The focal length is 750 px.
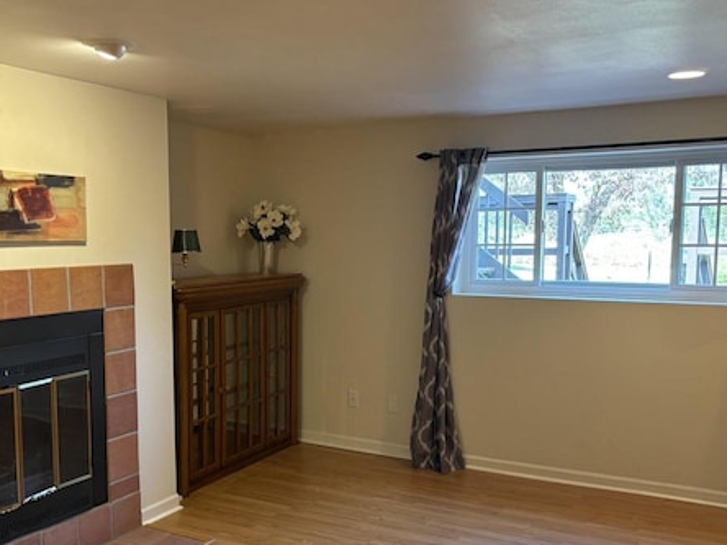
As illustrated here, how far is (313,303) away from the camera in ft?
17.1

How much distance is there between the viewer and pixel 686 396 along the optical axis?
4190 mm

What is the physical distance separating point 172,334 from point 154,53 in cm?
162

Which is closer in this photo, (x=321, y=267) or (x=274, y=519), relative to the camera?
(x=274, y=519)

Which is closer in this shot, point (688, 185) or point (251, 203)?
point (688, 185)

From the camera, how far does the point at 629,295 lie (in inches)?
172

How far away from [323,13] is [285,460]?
320cm

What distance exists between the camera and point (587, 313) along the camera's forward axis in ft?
14.4

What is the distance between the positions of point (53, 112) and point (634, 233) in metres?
3.14

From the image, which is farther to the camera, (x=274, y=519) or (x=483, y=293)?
(x=483, y=293)

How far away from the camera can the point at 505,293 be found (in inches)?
184

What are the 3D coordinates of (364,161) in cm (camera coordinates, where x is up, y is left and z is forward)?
(73, 0, 497)

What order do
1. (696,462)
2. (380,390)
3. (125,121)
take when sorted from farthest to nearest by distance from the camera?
1. (380,390)
2. (696,462)
3. (125,121)

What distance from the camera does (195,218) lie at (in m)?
4.77

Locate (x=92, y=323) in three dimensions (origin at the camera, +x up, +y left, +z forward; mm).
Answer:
(-234, 1252, 3366)

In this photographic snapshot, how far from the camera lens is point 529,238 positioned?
15.2 ft

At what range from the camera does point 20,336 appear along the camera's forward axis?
3024 mm

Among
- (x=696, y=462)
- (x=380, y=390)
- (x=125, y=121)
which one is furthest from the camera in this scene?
(x=380, y=390)

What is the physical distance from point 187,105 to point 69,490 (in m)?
2.05

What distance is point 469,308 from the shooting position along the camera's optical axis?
470cm

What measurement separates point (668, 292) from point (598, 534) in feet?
4.66

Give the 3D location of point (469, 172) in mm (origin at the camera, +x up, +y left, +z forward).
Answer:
(590, -623, 4567)

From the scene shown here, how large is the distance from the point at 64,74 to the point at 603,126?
284cm
